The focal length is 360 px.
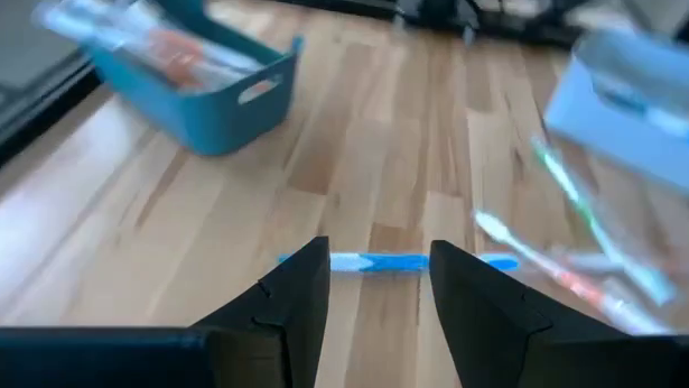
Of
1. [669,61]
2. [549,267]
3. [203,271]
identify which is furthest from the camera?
[669,61]

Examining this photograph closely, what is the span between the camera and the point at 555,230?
0.32 m

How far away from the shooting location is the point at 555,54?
1.802 ft

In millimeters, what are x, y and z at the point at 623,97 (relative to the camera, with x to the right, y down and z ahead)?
(282, -98, 361)

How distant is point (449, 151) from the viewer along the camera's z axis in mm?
378

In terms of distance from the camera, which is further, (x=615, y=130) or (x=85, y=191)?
(x=615, y=130)

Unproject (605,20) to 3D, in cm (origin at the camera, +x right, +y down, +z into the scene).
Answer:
(45.0, -29.8, 61.7)

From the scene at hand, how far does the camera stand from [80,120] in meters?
0.36

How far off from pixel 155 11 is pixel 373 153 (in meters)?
0.26

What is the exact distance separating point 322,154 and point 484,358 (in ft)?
0.98

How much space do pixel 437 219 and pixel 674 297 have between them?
0.20m

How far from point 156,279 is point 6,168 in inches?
7.25

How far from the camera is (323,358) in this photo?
0.762 ft

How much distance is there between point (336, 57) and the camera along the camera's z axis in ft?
1.58

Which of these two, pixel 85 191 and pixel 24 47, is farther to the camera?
pixel 24 47

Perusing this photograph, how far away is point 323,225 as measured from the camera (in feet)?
0.99

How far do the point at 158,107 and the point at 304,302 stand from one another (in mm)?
304

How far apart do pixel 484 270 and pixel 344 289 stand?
195 mm

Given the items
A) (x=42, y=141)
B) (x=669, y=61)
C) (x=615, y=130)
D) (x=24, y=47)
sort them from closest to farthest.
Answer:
(x=42, y=141) → (x=615, y=130) → (x=669, y=61) → (x=24, y=47)

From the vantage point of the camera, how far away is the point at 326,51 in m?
0.49

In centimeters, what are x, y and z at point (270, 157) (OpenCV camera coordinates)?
(-7.1, -3.5, 34.9)

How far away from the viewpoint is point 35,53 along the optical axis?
1916 millimetres
